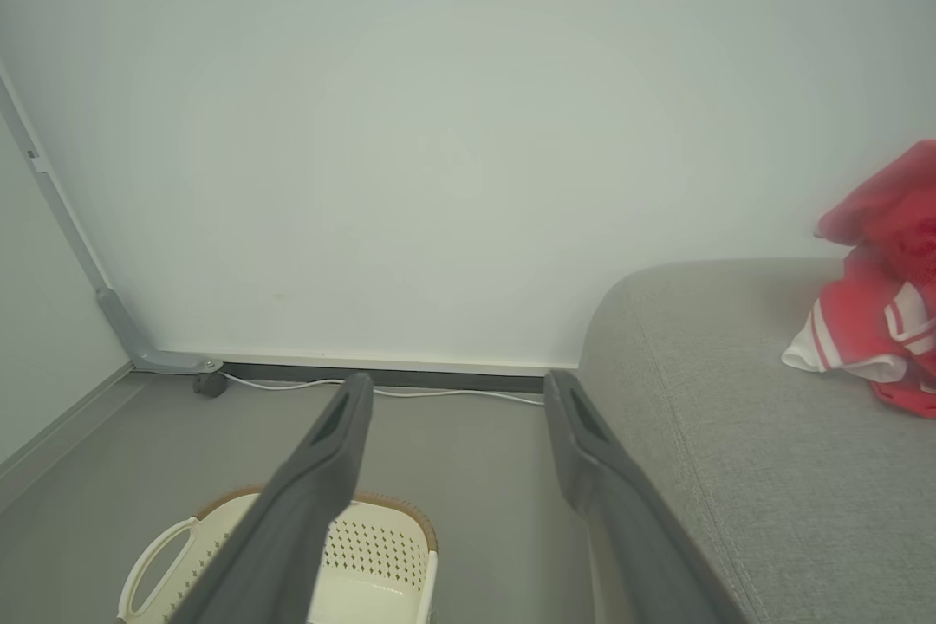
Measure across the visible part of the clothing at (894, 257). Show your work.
True size ≈ 15.8 cm
Opposite edges: (894, 160), (894, 405)
Size in pixels = 405 - 160 = 245 px
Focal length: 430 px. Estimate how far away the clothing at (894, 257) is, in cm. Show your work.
Distance from the camera = focal length × true size / size in pixels = 430 × 15.8 / 245 = 27.7 cm
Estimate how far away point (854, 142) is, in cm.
54.3
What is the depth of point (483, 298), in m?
0.784
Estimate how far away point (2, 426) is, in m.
0.704
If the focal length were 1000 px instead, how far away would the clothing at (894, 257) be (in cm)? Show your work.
Distance from the camera = focal length × true size / size in pixels = 1000 × 15.8 / 245 = 64.5 cm
